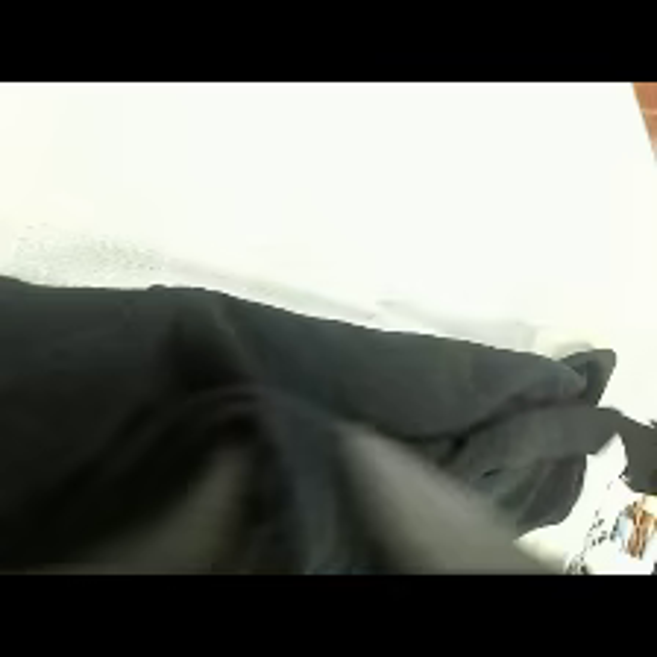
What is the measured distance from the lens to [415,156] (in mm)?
290

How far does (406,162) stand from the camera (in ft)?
0.937

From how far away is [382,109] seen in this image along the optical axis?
26.2 centimetres
